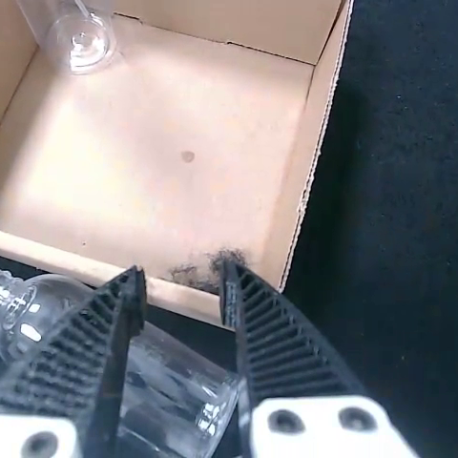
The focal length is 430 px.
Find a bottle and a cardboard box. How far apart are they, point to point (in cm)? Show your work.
Bottle: at (72, 29), depth ≈ 23.8 cm
Cardboard box: at (166, 161), depth ≈ 21.9 cm
Gap across the image ≈ 9.1 cm
Depth gap = 23.8 - 21.9 = 1.9 cm
Total distance = √(gap across the image² + depth gap²) = √(9.1² + 1.9²) = 9.3 cm
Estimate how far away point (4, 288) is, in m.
0.173
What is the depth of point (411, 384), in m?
0.186
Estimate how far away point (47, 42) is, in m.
0.234
